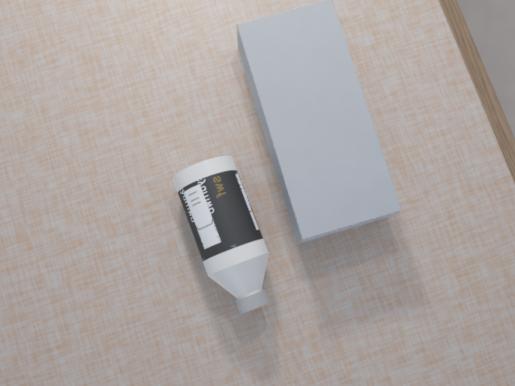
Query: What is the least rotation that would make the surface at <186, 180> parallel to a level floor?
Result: roughly 37 degrees
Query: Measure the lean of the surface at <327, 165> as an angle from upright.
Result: roughly 90 degrees
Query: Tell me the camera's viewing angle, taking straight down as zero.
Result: roughly 8 degrees
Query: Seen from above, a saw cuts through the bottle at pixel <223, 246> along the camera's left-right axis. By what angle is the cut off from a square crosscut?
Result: roughly 25 degrees
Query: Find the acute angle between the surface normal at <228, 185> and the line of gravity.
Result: roughly 34 degrees
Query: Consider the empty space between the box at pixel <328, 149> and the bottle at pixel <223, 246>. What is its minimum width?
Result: roughly 0.032 meters
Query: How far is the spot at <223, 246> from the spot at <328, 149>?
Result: roughly 0.134 meters
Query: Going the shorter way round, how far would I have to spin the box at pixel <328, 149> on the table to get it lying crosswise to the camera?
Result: roughly 74 degrees
